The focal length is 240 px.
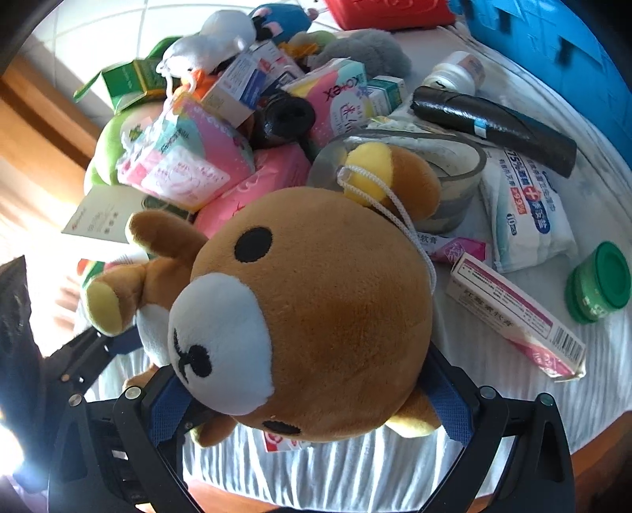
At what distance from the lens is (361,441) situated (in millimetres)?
117

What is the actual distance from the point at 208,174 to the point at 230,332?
0.135 metres

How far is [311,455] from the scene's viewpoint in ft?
0.403

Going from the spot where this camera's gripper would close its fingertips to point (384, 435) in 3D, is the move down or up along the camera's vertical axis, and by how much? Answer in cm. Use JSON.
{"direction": "down", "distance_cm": 6.2}

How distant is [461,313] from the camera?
0.124 m

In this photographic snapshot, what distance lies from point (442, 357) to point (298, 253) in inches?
2.78

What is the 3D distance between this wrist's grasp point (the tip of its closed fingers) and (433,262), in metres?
0.087

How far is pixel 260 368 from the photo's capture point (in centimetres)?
6.1

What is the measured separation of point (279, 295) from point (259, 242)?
1.7 cm

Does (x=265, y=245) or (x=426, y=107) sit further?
(x=426, y=107)

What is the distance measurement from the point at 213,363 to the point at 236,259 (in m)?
0.031

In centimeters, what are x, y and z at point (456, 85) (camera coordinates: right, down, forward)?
(13.4, -17.1, 14.7)

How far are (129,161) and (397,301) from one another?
0.602 feet

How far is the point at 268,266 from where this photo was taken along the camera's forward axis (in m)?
0.065

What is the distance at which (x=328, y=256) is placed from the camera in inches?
2.55

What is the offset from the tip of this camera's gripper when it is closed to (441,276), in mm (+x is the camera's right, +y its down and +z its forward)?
(80, -32, 8)

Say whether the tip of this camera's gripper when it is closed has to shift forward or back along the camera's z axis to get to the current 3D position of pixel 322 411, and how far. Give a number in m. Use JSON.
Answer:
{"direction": "back", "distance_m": 0.064}

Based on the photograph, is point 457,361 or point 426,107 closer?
point 457,361

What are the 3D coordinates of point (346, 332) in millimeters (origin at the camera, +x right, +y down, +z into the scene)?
(9, 17, 63)

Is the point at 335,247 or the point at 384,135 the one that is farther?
the point at 384,135

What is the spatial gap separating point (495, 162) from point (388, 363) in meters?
0.170

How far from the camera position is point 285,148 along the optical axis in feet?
0.573

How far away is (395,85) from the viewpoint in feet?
0.612

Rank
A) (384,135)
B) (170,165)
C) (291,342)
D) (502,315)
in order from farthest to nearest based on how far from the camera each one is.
(384,135), (170,165), (502,315), (291,342)

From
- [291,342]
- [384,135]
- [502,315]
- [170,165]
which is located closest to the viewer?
[291,342]

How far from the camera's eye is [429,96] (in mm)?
151

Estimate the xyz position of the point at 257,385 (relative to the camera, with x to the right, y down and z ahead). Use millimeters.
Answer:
(-15, 33, 61)
